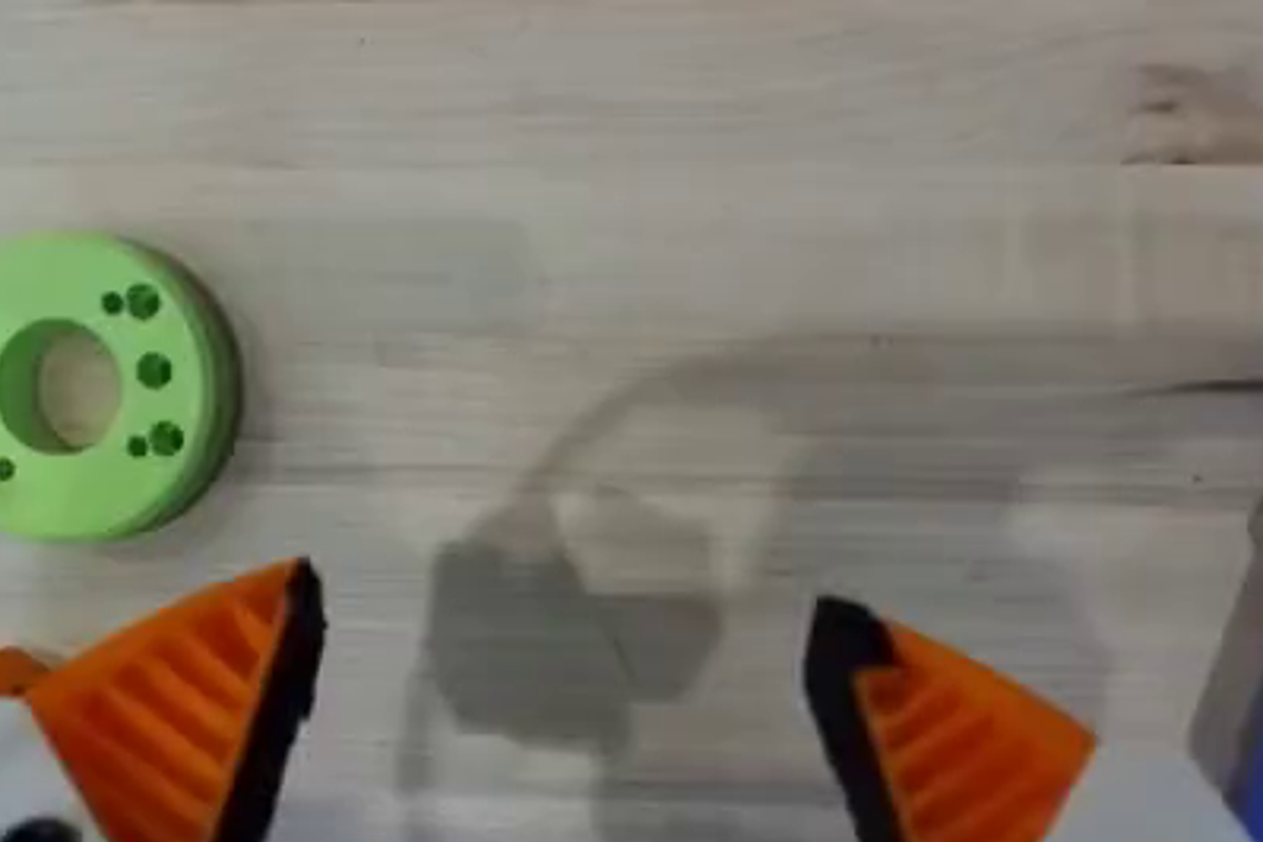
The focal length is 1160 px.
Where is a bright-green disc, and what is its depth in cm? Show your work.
Pixel: (55, 283)
Edges: (77, 235), (77, 539)
Size in the image = 539 - 235 = 304 px
Actual size ≈ 8.4 cm
Depth = focal length * actual size / size in the image = 1160 * 8.4 / 304 = 32.1 cm
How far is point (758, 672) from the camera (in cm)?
32.9
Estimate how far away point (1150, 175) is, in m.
0.308
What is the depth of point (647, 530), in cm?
32.9
